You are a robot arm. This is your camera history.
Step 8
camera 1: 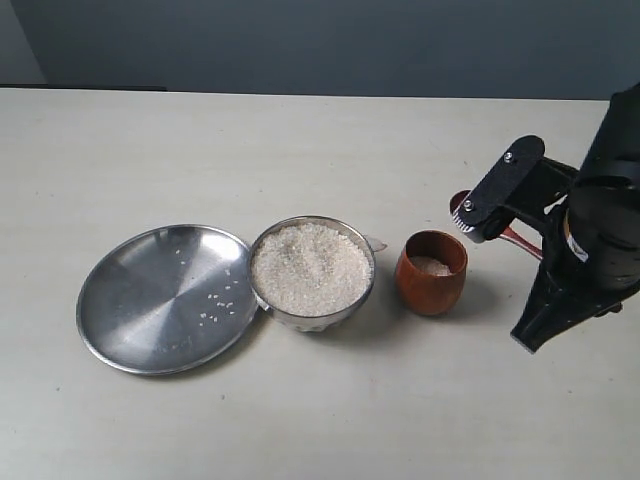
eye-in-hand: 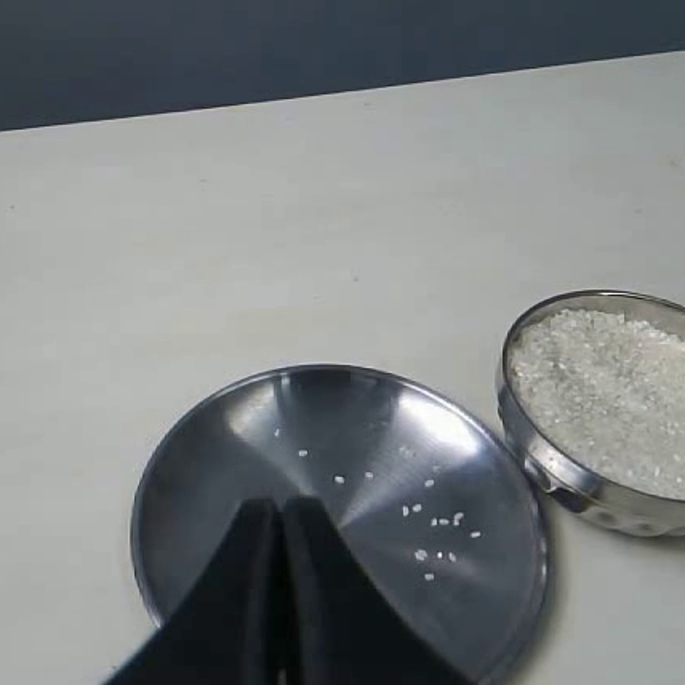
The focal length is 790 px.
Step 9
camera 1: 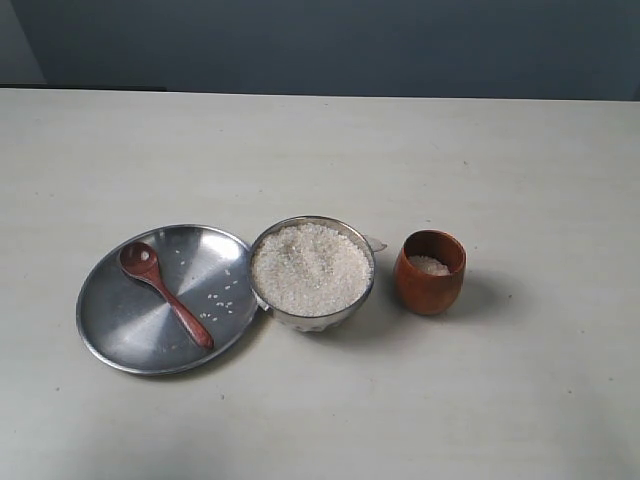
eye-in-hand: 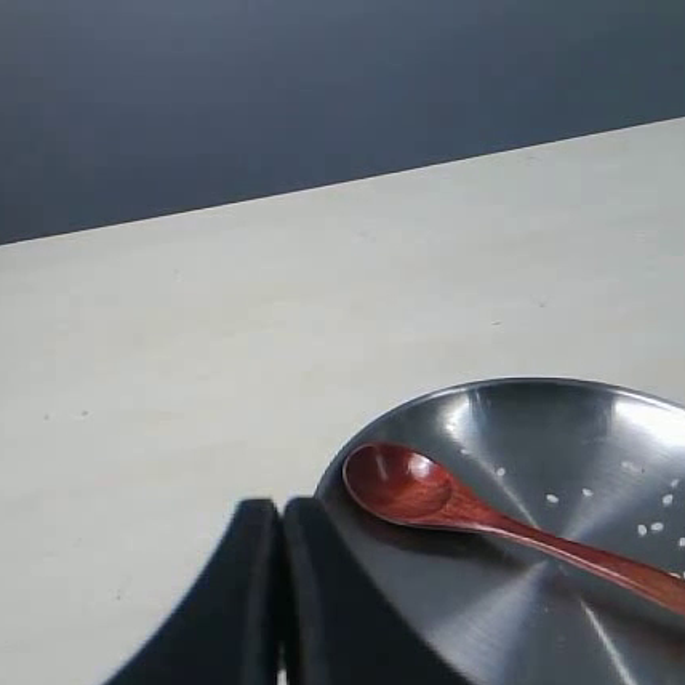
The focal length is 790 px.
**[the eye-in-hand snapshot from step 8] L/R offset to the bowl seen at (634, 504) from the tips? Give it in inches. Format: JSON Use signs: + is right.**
{"right_in": 6.4}

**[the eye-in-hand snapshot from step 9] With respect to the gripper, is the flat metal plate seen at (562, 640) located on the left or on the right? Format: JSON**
{"result": "right"}

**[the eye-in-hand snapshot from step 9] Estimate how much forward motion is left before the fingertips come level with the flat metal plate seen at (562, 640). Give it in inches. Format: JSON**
{"result_in": 5.4}

